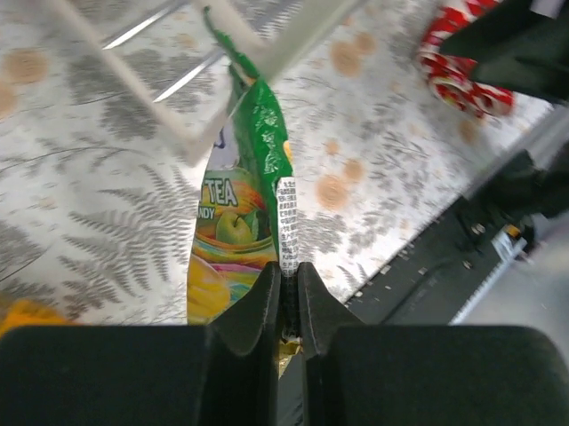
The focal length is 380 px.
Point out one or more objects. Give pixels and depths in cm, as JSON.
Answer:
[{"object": "shelf", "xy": [187, 141], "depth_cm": 37.3}]

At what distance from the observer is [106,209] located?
335 mm

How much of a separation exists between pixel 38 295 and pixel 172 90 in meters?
0.21

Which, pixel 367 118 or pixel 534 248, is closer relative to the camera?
pixel 367 118

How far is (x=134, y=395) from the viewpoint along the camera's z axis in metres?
0.03

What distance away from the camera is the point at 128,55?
360 mm

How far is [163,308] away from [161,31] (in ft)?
0.87

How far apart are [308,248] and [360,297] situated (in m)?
0.09

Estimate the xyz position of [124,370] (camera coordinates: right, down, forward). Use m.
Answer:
(-0.013, 0.013, 0.031)

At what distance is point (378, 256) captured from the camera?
1.484 feet

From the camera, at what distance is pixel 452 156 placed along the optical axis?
529 millimetres

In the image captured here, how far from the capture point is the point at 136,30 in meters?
0.37

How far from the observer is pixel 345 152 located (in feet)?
1.48

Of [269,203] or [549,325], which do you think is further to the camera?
[549,325]

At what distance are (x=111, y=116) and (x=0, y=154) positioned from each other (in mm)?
90

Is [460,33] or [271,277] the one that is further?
[460,33]

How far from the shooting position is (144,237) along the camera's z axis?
34.6 cm

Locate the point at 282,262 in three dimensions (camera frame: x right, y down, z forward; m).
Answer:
(-0.001, 0.017, 0.131)
